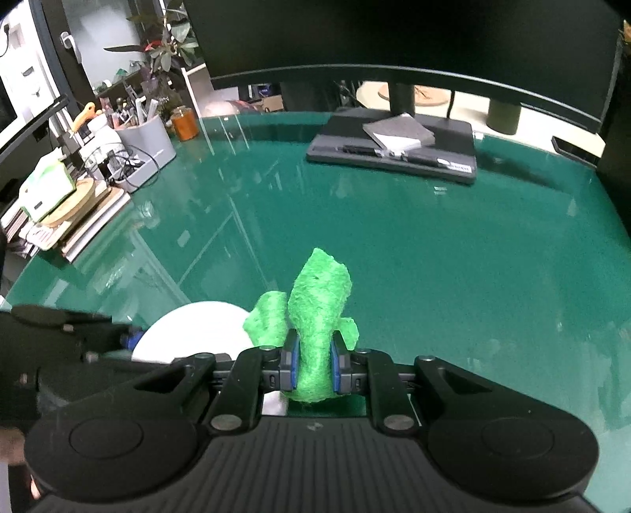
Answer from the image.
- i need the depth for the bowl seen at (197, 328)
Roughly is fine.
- 0.18 metres
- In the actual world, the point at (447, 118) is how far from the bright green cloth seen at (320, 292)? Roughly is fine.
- 0.42 metres
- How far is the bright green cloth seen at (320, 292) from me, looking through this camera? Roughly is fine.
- 0.13 metres
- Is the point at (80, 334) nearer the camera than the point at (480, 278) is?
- yes
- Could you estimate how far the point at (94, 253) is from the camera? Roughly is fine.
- 0.35 metres
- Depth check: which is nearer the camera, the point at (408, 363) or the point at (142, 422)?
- the point at (142, 422)
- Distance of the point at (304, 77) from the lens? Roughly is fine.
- 0.33 metres
